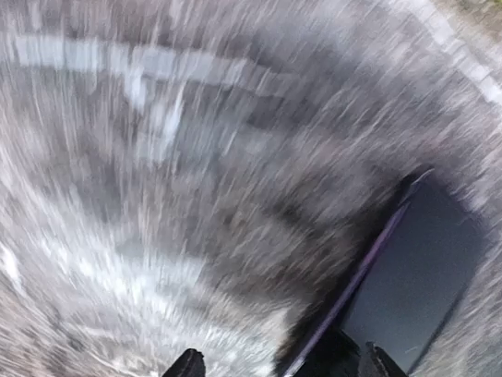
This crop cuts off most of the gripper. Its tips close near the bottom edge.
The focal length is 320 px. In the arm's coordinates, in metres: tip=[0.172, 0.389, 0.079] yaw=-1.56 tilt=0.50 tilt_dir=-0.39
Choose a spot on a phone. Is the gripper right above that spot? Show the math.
Phone: at (402, 293)
Spot straight below the gripper: (257, 305)
Error right in the picture ≈ 0.079 m
Error up in the picture ≈ 0.003 m
Picture right, in the arm's axes = (cos(yaw), sin(yaw)) = (cos(-1.56), sin(-1.56)) = (0.011, -1.000)
Picture up, in the arm's axes = (-sin(yaw), cos(yaw)) = (1.000, 0.011)
Move = error right · picture right + error up · picture up = 0.079 · (0.011, -1.000) + 0.003 · (1.000, 0.011) = (0.004, -0.079) m
Goal = tip + move = (0.172, 0.389) + (0.004, -0.079) = (0.176, 0.310) m
Distance to move = √(0.004² + (-0.079)²) = 0.079 m
Lined up (within 0.02 m)? 0.079 ≥ 0.02, so no
